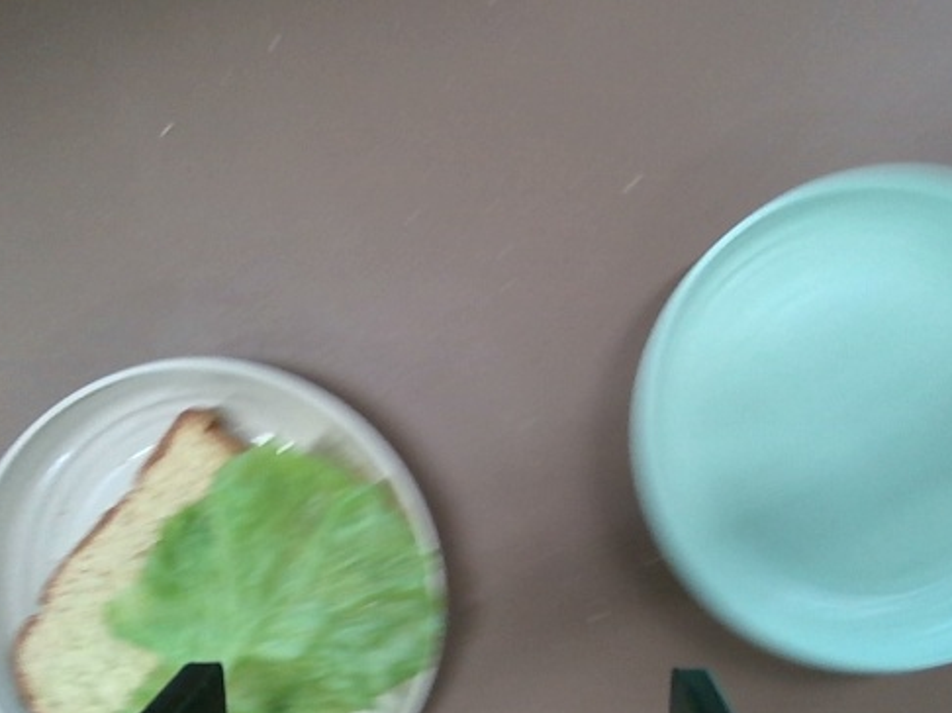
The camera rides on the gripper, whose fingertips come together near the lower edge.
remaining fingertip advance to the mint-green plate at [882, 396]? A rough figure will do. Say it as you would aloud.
Sixteen centimetres.

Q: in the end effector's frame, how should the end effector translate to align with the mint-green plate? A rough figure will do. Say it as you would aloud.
Seventeen centimetres to the right, five centimetres up.

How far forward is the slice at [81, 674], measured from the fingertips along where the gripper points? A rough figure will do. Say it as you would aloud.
Fourteen centimetres.

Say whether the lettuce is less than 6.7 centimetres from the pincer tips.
No.

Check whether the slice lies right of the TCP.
No.

